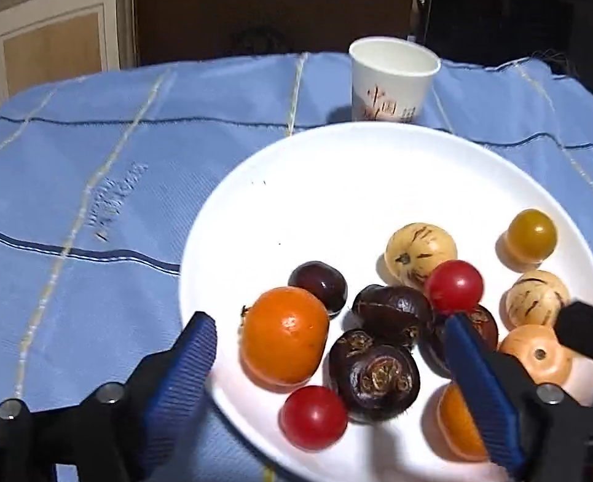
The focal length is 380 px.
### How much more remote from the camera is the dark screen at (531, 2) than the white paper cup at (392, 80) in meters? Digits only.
0.557

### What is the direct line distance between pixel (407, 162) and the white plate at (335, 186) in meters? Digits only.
0.060

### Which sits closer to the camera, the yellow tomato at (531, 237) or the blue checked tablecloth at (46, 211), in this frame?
yellow tomato

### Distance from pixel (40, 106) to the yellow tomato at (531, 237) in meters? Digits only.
0.516

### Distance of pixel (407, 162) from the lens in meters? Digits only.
0.273

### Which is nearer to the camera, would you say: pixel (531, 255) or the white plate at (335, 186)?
pixel (531, 255)

